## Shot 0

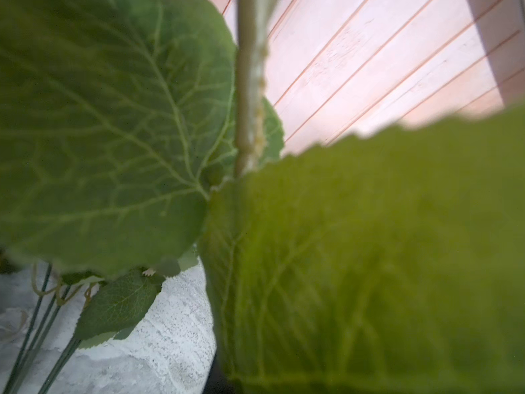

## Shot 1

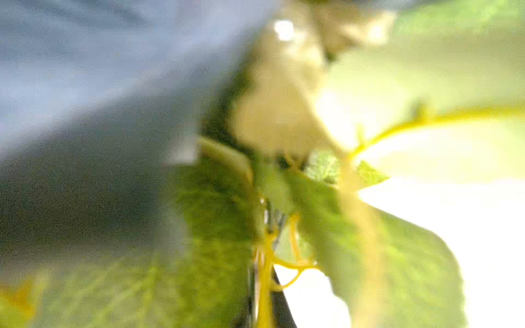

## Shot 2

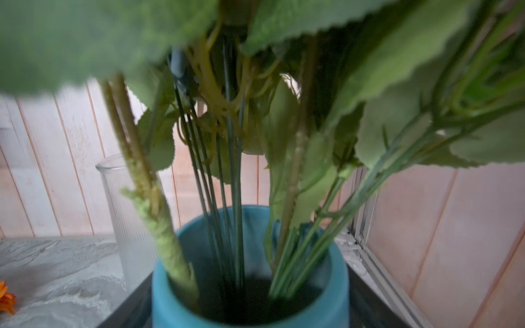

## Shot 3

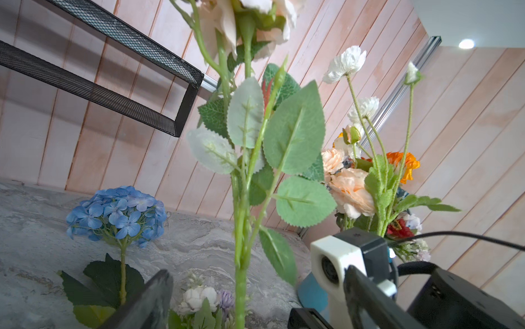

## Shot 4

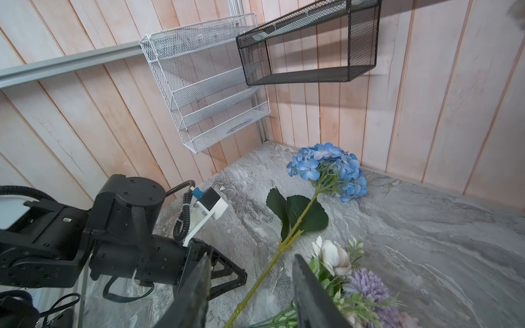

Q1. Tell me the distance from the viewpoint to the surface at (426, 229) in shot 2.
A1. 28.3 centimeters

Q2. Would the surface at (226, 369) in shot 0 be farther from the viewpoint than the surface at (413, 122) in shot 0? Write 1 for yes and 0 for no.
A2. 0

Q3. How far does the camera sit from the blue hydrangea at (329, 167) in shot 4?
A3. 39.8 centimeters

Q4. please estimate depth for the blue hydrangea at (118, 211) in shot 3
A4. 32.5 centimeters

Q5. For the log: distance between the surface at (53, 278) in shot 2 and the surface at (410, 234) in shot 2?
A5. 61.3 centimeters

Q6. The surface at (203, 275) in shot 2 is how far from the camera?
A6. 8.3 centimeters

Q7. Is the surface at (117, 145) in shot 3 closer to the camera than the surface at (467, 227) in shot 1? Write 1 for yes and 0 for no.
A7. 0

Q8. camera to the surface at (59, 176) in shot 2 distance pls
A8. 40.7 centimeters

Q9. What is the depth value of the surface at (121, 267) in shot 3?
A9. 33.0 centimeters

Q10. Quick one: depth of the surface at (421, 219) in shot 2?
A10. 28.9 centimeters

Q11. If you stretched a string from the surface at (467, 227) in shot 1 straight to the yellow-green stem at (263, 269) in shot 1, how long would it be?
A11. 8.8 centimeters

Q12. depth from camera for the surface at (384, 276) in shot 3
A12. 13.2 centimeters

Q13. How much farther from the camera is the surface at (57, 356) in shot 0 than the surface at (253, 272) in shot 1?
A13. 6.3 centimeters

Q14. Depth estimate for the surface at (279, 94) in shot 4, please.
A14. 69.9 centimeters

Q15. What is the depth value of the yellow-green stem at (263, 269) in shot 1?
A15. 7.5 centimeters

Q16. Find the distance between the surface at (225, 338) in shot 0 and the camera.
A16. 6.8 centimeters

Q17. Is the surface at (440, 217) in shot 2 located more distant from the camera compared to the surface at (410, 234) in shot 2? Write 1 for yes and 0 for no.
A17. 0

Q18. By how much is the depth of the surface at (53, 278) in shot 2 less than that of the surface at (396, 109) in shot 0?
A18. 12.9 centimeters

